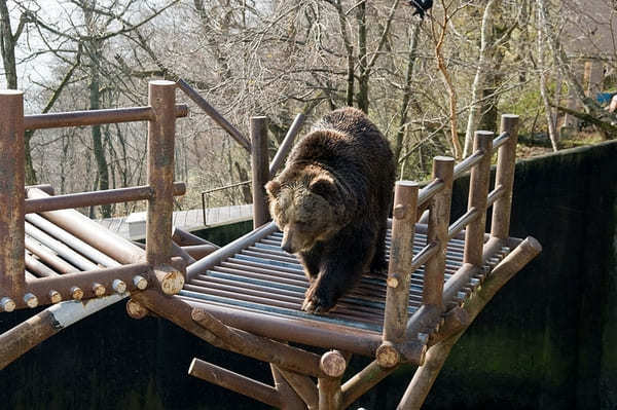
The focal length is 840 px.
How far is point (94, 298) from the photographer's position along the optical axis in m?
3.22

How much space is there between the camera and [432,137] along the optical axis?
1209cm

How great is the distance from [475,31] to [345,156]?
794 centimetres

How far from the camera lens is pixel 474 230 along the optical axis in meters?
4.61

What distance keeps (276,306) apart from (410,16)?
7.29m

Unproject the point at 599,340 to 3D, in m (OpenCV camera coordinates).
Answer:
(2.67, 1.25, 7.75)

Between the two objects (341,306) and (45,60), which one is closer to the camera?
(341,306)

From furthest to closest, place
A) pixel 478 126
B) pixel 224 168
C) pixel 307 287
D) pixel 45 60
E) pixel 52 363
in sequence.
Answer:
pixel 224 168, pixel 45 60, pixel 478 126, pixel 52 363, pixel 307 287

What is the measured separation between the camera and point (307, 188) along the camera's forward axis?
4145 mm

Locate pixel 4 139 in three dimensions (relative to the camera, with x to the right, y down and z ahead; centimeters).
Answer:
(-102, -22, 282)

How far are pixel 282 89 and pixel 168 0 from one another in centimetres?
338

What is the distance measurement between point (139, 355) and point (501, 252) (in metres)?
2.75

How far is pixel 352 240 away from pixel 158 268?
1.31 metres

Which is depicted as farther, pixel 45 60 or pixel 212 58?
pixel 45 60

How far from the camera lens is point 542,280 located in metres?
7.56

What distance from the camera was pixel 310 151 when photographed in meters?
4.44

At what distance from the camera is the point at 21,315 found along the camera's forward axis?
5.51 m

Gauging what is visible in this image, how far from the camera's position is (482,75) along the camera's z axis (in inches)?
407

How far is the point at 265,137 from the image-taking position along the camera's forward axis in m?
5.61

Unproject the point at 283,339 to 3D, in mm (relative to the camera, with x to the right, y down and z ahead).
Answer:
(-113, 604, 3781)

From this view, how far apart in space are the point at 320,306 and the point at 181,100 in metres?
8.30

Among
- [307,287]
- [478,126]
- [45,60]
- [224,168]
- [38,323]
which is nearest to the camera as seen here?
[38,323]

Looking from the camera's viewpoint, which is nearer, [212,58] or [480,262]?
[480,262]
